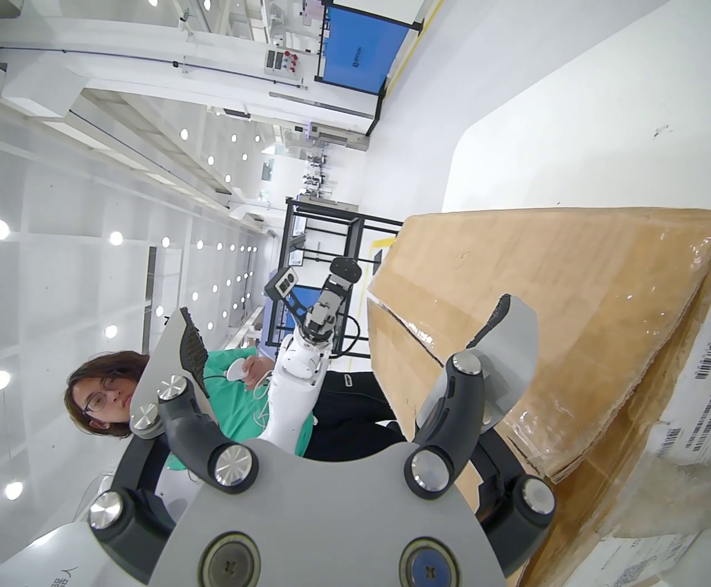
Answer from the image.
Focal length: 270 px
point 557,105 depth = 32.0 centimeters
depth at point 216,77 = 328.1 centimeters
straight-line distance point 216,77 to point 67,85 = 162.5 centimeters
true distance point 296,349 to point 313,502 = 50.8 centimeters
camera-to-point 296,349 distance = 54.6 centimeters
